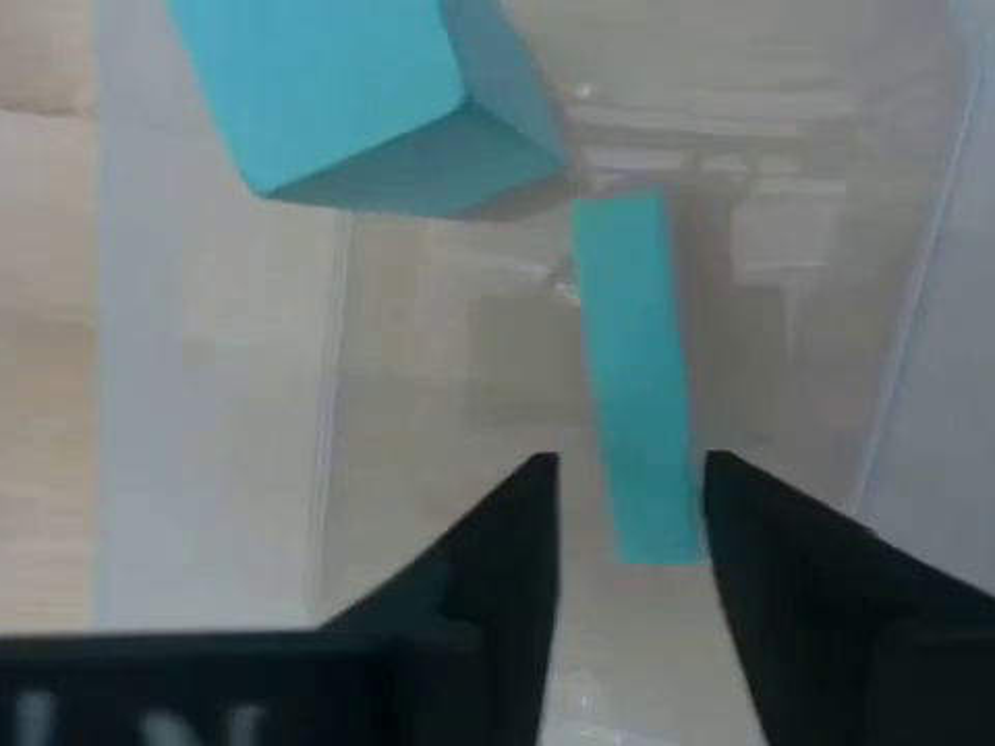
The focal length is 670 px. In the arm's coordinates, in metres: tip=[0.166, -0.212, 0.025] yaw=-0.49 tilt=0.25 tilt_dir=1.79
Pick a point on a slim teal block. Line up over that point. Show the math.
Slim teal block: at (631, 374)
Spot straight below the gripper: (643, 473)
Gap right in the image ≈ -0.002 m
Gap up in the image ≈ 0.017 m
Image right, in the arm's axes = (cos(yaw), sin(yaw)) = (cos(-0.49), sin(-0.49)) = (0.882, -0.471)
Image up, in the arm's axes = (-sin(yaw), cos(yaw)) = (0.471, 0.882)
Move = gap right * image right + gap up * image up = -0.002 * (0.882, -0.471) + 0.017 * (0.471, 0.882) = (0.006, 0.016) m
Target = tip + move = (0.166, -0.212) + (0.006, 0.016) = (0.172, -0.196) m
Length of the move = sqrt(0.006^2 + 0.016^2) = 0.017 m
Lined up already (within 0.02 m)? 0.017 < 0.02, so yes
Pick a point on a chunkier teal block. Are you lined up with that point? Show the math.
Chunkier teal block: at (359, 102)
Spot straight below the gripper: (643, 473)
Gap right in the image ≈ -0.028 m
Gap up in the image ≈ 0.053 m
Image right, in the arm's axes = (cos(yaw), sin(yaw)) = (cos(-0.49), sin(-0.49)) = (0.882, -0.471)
Image up, in the arm's axes = (-sin(yaw), cos(yaw)) = (0.471, 0.882)
Move = gap right * image right + gap up * image up = -0.028 * (0.882, -0.471) + 0.053 * (0.471, 0.882) = (0.000, 0.060) m
Target = tip + move = (0.166, -0.212) + (0.000, 0.060) = (0.166, -0.152) m
Length of the move = sqrt(0.000^2 + 0.060^2) = 0.060 m
Lined up (within 0.02 m)? 0.060 >= 0.02, so no
